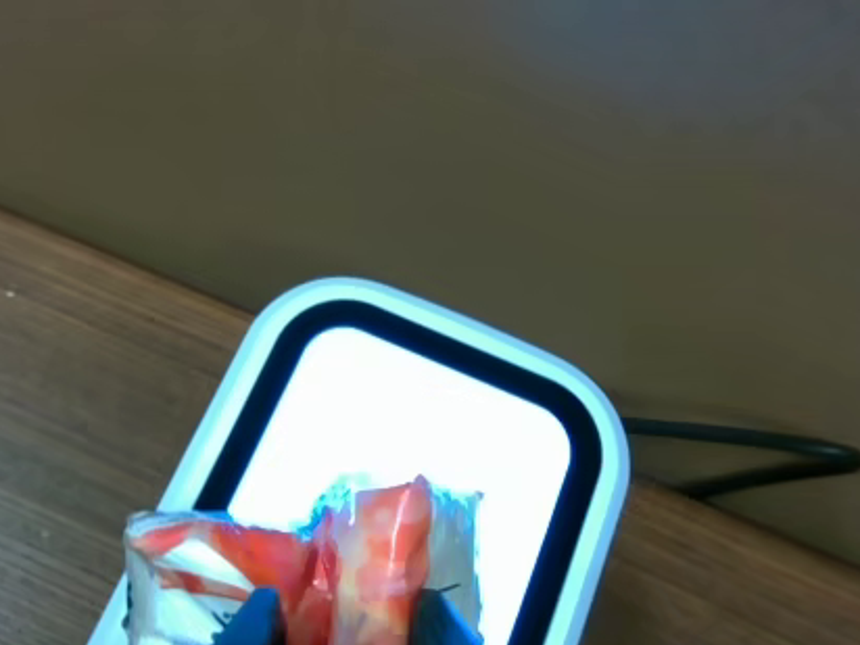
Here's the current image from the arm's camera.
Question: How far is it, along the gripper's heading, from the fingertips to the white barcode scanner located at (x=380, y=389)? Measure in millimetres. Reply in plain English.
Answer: Along where the gripper points, the separation between its tips and the white barcode scanner located at (x=380, y=389) is 60 mm.

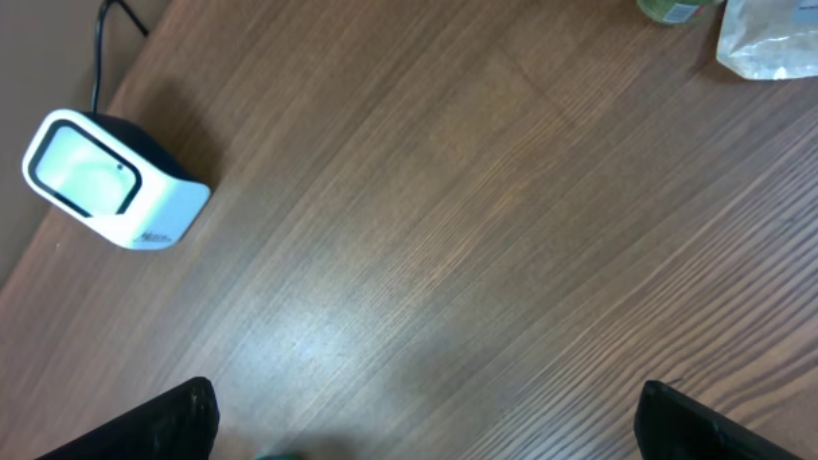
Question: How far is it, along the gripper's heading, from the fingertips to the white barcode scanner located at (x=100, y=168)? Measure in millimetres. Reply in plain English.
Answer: Along where the gripper points, the separation between its tips and the white barcode scanner located at (x=100, y=168) is 298 mm.

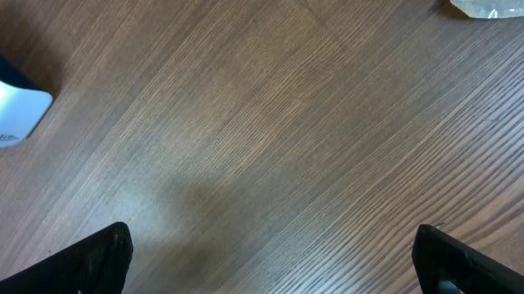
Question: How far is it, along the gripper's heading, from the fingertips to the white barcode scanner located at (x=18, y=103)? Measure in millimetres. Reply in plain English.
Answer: Along where the gripper points, the separation between its tips and the white barcode scanner located at (x=18, y=103) is 224 mm.

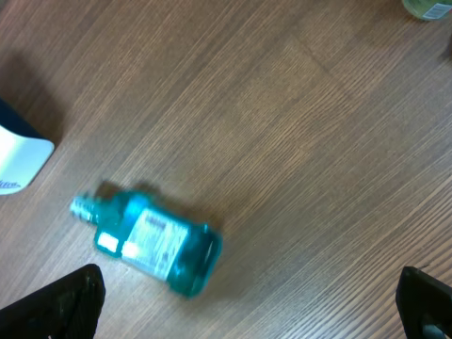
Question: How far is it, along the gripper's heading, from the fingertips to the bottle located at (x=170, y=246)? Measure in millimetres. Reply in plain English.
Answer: Along where the gripper points, the separation between its tips and the bottle located at (x=170, y=246) is 190 mm.

